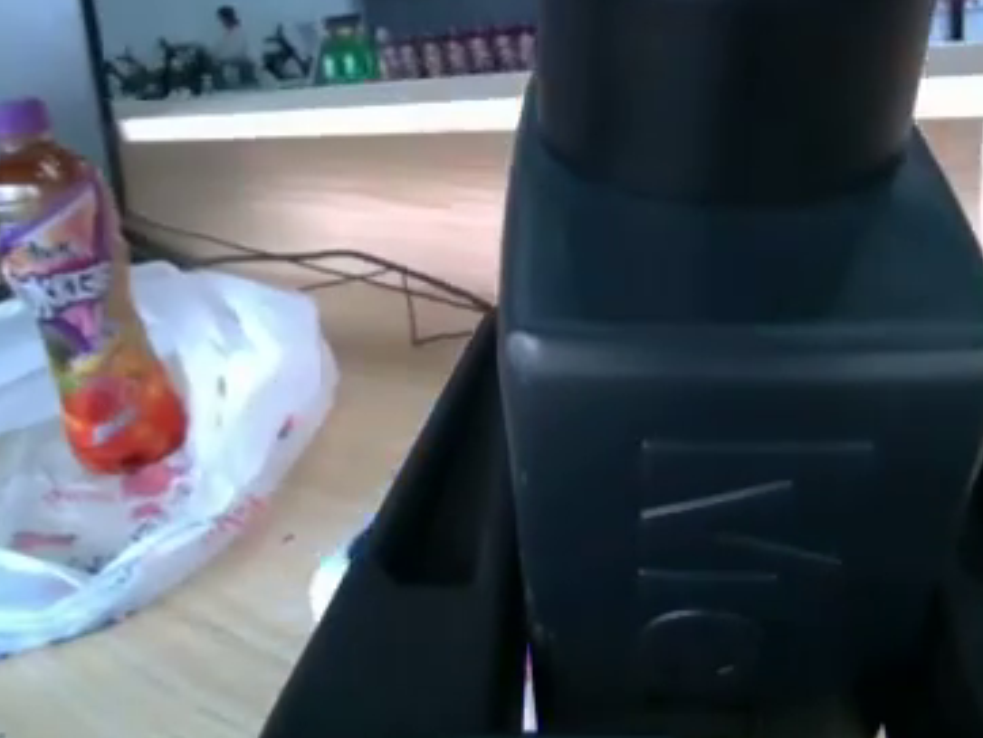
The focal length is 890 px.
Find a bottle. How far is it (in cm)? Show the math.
Position in the image: (47, 210)
Opposite edges: (8, 103), (141, 468)
Span in the image = √((141 - 8)² + (468 - 103)²) = 388 px
Real span ≈ 21.9 cm
Depth = focal length · real span / span in the image = 890 · 21.9 / 388 = 50.2 cm
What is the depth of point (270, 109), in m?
0.664
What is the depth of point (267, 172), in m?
0.834
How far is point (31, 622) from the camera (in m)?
0.388
